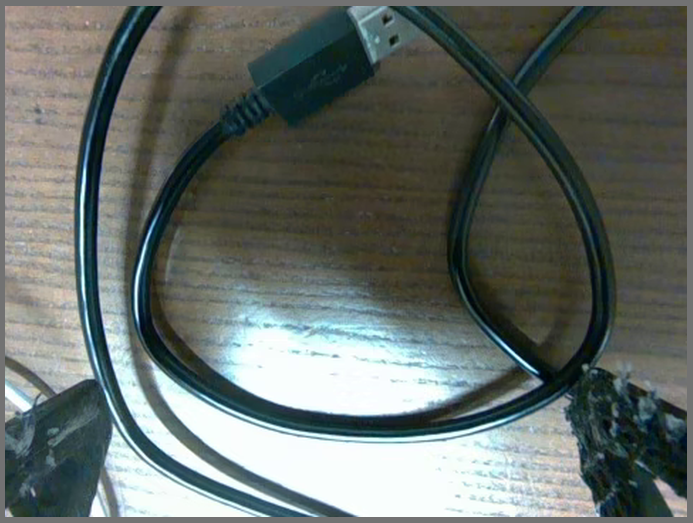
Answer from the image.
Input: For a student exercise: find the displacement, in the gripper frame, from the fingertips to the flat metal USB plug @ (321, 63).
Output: 0.2 centimetres to the left, 6.9 centimetres up and 2.7 centimetres forward from the fingertips.
